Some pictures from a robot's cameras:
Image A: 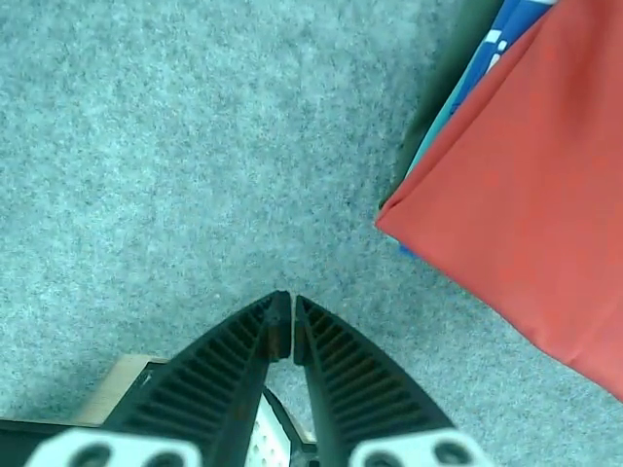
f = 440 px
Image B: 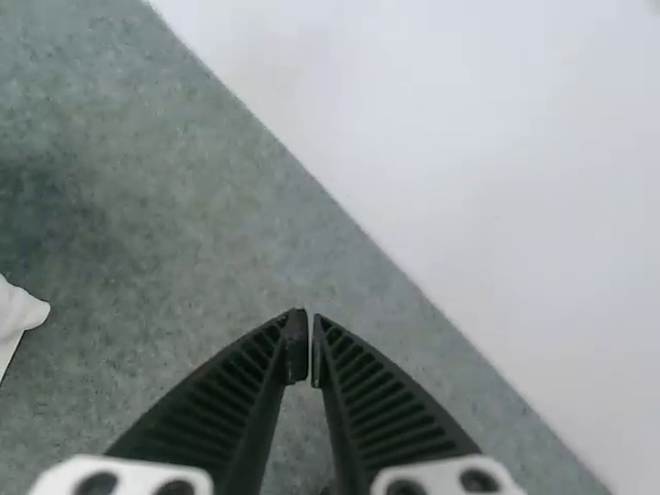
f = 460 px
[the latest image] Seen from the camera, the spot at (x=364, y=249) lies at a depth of 532 millimetres.
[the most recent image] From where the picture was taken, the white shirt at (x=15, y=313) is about 325 millimetres away.
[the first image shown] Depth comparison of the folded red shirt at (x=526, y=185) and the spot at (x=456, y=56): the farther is the spot at (x=456, y=56).
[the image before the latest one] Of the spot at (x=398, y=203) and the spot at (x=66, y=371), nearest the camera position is the spot at (x=398, y=203).
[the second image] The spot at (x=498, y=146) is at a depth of 420 millimetres.
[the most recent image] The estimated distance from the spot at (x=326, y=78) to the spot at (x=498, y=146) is 177 millimetres.
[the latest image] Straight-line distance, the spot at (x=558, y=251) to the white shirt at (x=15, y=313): 458 millimetres.
